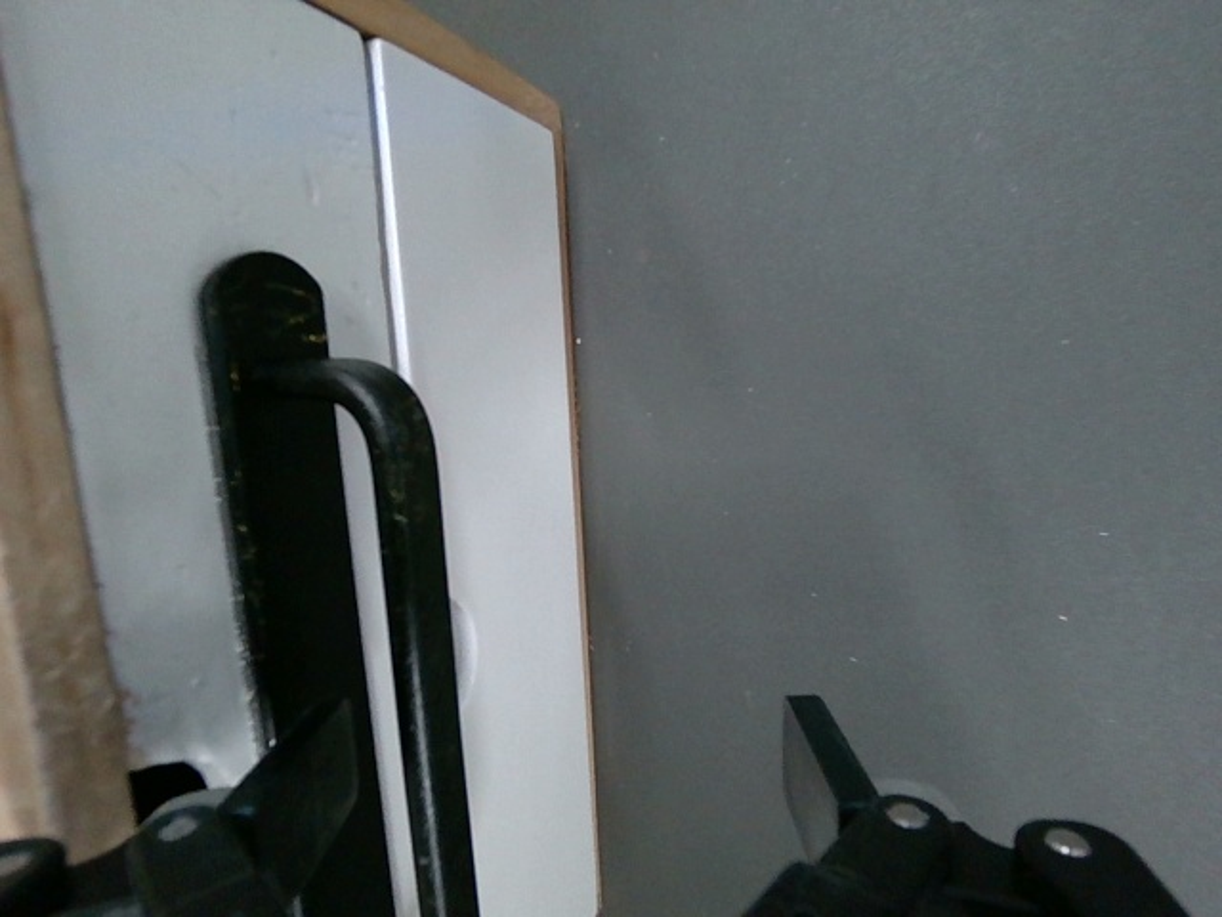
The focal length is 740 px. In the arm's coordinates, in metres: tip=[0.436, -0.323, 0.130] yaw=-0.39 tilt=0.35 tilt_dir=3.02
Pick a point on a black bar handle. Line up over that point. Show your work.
Black bar handle: at (405, 612)
Spot straight below the gripper: (707, 562)
Offset right in the image ≈ -0.023 m
Offset up in the image ≈ 0.039 m (measured in the arm's xy plane; from this camera angle, the point appears below the landing spot)
Image right, in the arm's axes = (cos(yaw), sin(yaw)) = (cos(-0.39), sin(-0.39)) = (0.925, -0.380)
Image up, in the arm's axes = (-sin(yaw), cos(yaw)) = (0.380, 0.925)
Move = offset right × image right + offset up × image up = -0.023 × (0.925, -0.380) + 0.039 × (0.380, 0.925) = (-0.006, 0.045) m
Goal = tip + move = (0.436, -0.323) + (-0.006, 0.045) = (0.430, -0.278) m
Distance to move = √((-0.006)² + 0.045²) = 0.045 m
Lined up before moving (within 0.02 m)? 0.045 ≥ 0.02, so no
